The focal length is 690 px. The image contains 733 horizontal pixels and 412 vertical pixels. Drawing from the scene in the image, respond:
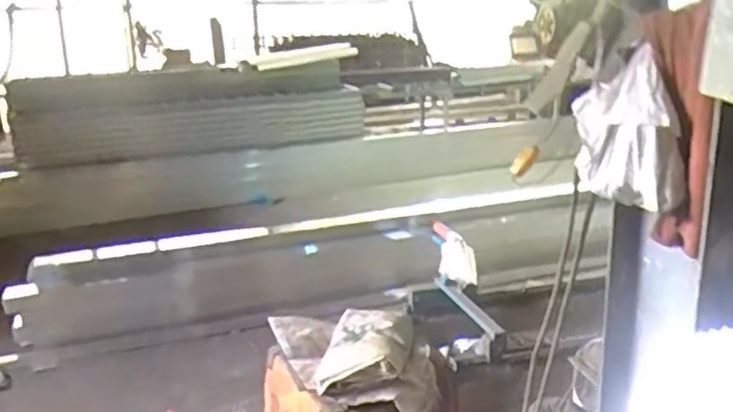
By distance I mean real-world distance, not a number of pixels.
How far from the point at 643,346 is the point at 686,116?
47.4cm

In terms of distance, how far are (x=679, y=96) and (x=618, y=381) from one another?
60.0cm

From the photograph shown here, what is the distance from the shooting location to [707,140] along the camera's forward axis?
3.617 ft

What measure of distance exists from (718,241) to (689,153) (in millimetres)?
151

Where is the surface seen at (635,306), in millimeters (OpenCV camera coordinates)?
(532, 198, 1372)

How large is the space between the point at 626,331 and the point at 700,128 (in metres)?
0.470

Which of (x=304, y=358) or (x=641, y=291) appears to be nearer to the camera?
(x=641, y=291)

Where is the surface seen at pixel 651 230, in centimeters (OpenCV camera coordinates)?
(52.8, 4.5, 128.6)

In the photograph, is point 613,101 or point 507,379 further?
point 507,379

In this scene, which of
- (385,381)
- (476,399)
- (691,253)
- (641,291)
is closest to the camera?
(691,253)

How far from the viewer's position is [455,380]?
2.166 metres

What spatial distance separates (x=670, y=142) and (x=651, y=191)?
8.7cm

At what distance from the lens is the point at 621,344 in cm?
141.2

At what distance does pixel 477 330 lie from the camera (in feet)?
8.099

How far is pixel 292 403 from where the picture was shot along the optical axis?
2178 mm

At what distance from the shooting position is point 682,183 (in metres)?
1.159

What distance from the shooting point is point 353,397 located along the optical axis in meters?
1.935

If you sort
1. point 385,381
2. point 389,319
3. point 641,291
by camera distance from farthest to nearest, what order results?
point 389,319
point 385,381
point 641,291

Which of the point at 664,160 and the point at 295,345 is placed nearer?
the point at 664,160

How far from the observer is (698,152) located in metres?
1.120

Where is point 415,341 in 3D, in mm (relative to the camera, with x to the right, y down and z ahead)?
(177, 485, 2487)

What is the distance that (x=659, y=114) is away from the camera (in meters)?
1.165

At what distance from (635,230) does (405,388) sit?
2.818ft
